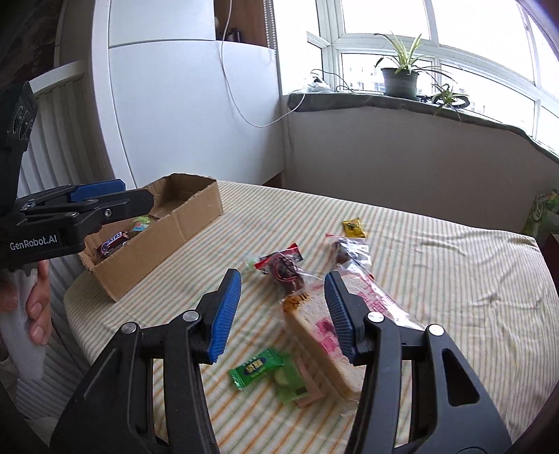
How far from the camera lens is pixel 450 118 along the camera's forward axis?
0.46 meters

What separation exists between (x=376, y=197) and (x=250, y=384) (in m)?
0.75

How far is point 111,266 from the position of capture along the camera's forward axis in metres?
0.20

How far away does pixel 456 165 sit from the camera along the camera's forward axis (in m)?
0.52

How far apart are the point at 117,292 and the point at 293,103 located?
0.78 m

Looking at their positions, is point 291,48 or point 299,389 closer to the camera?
point 299,389

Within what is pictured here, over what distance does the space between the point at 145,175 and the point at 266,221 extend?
0.935ft

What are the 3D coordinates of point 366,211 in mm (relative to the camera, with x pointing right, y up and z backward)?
(144, 15, -342)

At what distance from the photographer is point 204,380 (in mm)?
141

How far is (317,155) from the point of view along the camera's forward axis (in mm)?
791

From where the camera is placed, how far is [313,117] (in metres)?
0.72

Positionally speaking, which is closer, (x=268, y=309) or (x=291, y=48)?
(x=268, y=309)

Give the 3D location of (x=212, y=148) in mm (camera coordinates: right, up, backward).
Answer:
(-183, 197, -540)

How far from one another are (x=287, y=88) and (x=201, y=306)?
2.868 ft

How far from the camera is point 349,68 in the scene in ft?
3.71

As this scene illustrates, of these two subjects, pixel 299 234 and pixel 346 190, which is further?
pixel 346 190

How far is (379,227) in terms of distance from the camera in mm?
305

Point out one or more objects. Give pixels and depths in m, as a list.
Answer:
- yellow packet [352, 227]: 0.301 m
- open cardboard box [168, 241]: 0.278 m
- wrapped sandwich [314, 335]: 0.146 m
- green candy packet [257, 371]: 0.144 m
